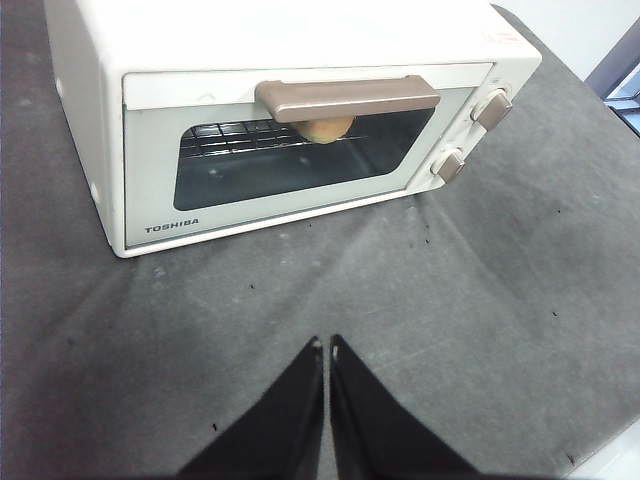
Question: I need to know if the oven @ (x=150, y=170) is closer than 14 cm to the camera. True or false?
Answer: False.

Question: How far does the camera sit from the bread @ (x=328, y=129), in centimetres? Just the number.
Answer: 37.8

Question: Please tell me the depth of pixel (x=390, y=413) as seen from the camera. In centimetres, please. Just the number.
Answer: 8.0

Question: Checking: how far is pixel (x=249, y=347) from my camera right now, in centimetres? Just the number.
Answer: 37.8

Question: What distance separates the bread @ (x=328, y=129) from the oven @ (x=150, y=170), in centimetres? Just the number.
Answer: 14.9

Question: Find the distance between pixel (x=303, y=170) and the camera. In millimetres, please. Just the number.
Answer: 490

